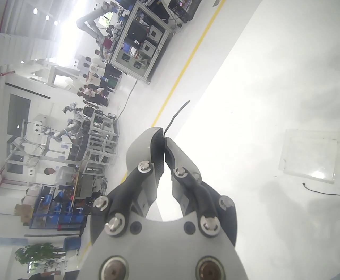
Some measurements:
**How far is the spot at column 176, row 172 from me, looking through this camera, in m? Round it. Tell me briefly.**
Looks like 0.1 metres.

**How much distance lies between the spot at column 108, row 130 and the spot at column 286, row 222, point to point, in m? Round it. Tell me briefly.**
~4.4 metres

**From this vantage point, how far off is the spot at column 59, row 113, in m? Round it. Tell me briefly.**
5.3 metres from the camera.

**Range to the spot at column 89, row 122, in m? Round it. Tell me briefly.**
3.8 metres or so.

**Between the spot at column 59, row 113 and the spot at column 89, row 122, how far is it, in m? Round it. Tell me briefly.**
It comes to 2.8 metres.

**Which is closer to the camera if you compare the spot at column 286, row 222 and the spot at column 108, row 130? Tell me briefly.**
The spot at column 286, row 222 is closest.

**How far does the camera sit from the spot at column 276, row 220, in m? Round it. Tell me briefly.**
I'd estimate 0.3 metres.

**how far is it the spot at column 176, row 172 to the spot at column 30, row 170
In m, please. Round it. Tell me briefly.**
Estimated: 6.7 metres.

